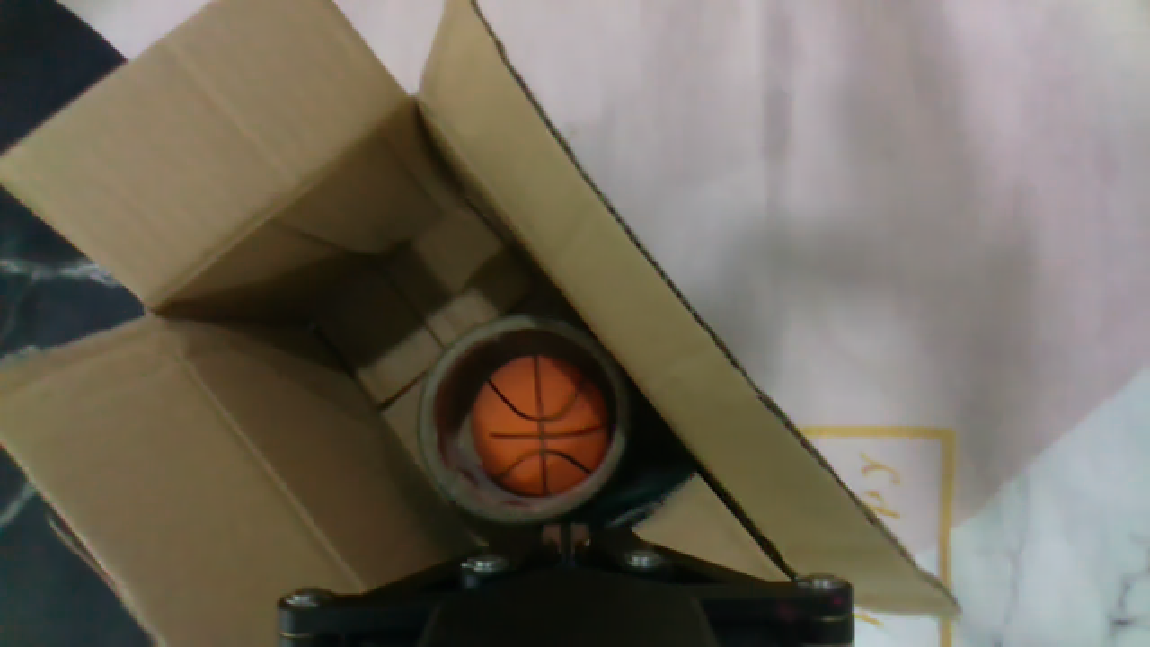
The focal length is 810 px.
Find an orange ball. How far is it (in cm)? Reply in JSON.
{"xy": [541, 421], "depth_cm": 32.5}
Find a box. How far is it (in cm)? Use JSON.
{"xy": [297, 200], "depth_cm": 25.3}
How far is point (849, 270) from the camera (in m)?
0.39
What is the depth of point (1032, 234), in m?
0.39
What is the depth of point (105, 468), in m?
0.21
